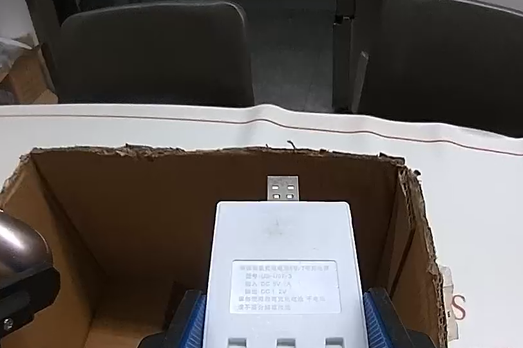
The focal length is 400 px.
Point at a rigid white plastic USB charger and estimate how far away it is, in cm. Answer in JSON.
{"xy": [286, 330], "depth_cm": 11.0}
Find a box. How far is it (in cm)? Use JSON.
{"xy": [125, 220], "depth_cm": 25.3}
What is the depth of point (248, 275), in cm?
12.1
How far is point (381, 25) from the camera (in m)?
0.59
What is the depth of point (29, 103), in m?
1.47
